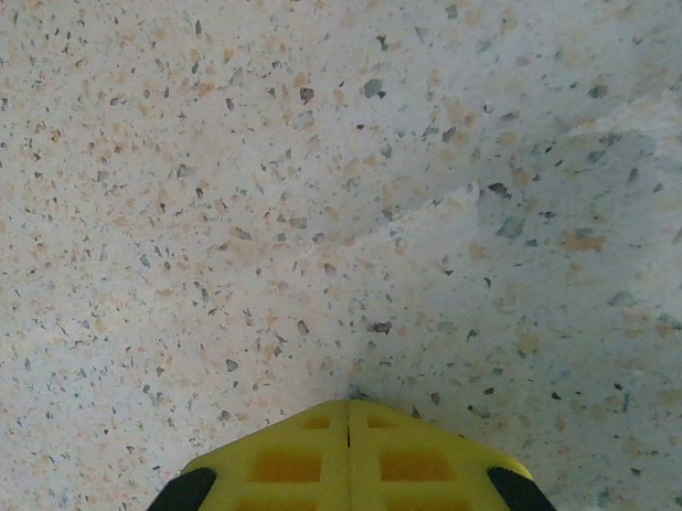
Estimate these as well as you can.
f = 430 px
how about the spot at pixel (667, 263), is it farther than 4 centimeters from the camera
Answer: Yes.
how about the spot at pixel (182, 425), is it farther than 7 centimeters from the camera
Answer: Yes.
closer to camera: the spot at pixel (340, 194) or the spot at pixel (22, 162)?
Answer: Looks like the spot at pixel (340, 194).
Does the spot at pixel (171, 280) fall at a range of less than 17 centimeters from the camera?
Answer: Yes.
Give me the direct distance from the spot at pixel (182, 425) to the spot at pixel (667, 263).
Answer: That's roughly 11.4 centimeters.
